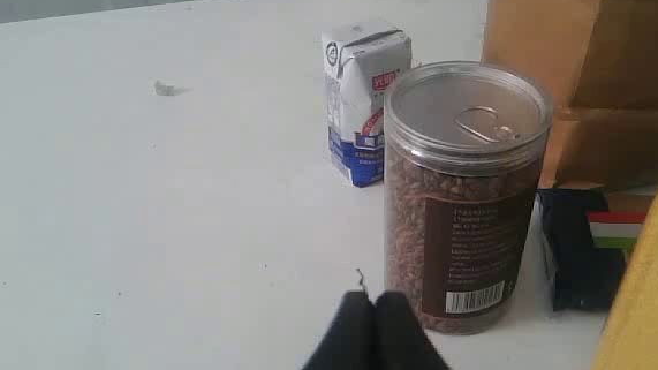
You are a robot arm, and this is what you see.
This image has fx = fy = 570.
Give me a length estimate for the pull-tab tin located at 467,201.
13.8 centimetres
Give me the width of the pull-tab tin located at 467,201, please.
6.7 centimetres
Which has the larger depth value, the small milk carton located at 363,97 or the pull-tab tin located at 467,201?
the small milk carton
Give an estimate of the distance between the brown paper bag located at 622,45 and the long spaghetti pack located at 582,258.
11.6 centimetres
